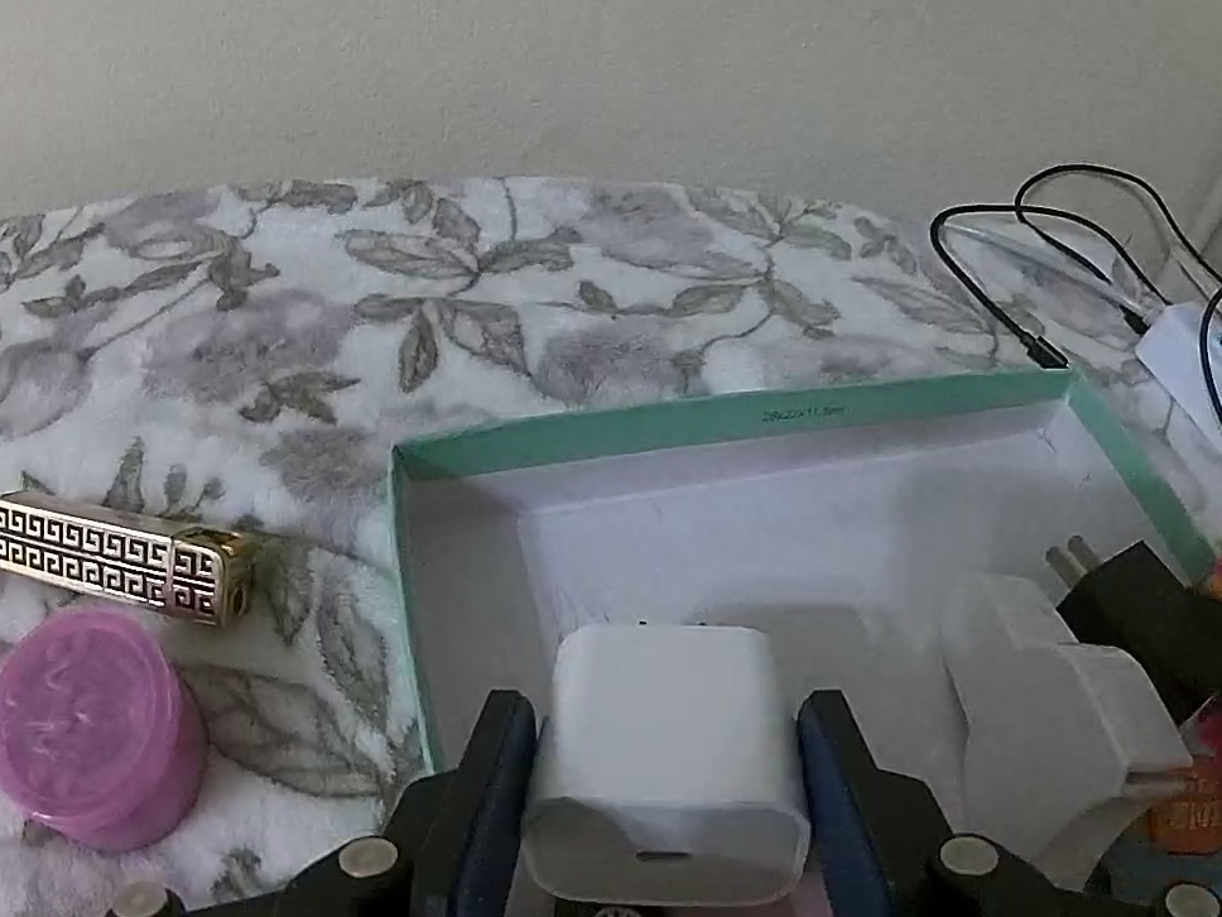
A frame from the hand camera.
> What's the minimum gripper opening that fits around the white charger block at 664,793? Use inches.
Approx. 1.5 inches
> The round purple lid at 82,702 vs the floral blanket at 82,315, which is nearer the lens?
The round purple lid
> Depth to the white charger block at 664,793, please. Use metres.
Approx. 0.103 metres
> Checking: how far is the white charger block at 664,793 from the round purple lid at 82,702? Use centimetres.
Approx. 12.2 centimetres
